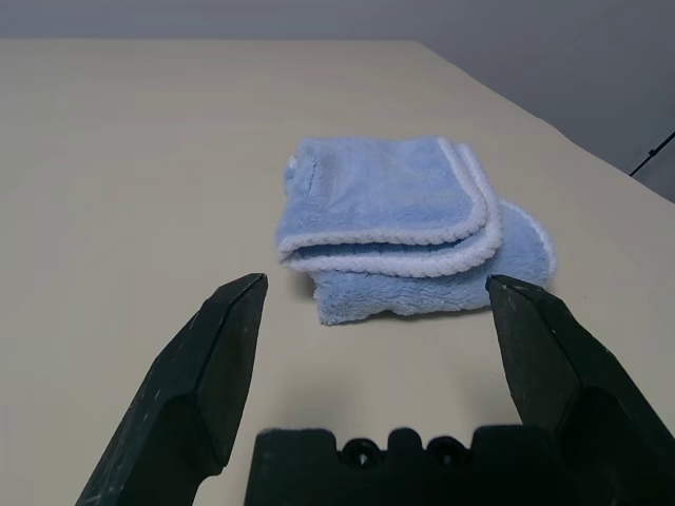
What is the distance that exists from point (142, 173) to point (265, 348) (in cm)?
22.8

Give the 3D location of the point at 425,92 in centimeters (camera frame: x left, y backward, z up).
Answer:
(-13.3, -60.1, 23.8)

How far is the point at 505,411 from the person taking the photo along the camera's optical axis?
0.17 meters

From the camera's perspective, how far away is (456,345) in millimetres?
203

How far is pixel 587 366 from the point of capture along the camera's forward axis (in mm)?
80

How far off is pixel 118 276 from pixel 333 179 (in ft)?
0.45

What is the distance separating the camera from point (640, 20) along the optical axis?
3.996ft

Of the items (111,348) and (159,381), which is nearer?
(159,381)

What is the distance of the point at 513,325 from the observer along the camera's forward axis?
10.7cm

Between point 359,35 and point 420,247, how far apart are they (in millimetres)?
967

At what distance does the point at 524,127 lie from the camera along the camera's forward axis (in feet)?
1.59

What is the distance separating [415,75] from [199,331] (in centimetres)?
70.2

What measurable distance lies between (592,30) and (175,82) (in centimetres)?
122.2

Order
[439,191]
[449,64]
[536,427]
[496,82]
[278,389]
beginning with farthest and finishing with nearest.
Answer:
1. [496,82]
2. [449,64]
3. [439,191]
4. [278,389]
5. [536,427]

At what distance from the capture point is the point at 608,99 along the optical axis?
1.43m

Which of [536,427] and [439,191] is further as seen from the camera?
[439,191]

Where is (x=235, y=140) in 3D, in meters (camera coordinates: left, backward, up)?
(0.098, -0.418, 0.116)

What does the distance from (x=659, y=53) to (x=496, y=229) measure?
5.307ft

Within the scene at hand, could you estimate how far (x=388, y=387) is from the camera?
0.597 feet

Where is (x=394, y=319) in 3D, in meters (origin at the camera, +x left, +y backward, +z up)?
(-0.032, -0.216, -0.033)

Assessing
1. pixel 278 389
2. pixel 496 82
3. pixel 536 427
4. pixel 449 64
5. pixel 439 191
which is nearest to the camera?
pixel 536 427

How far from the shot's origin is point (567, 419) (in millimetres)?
80

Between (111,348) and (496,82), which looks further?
(496,82)
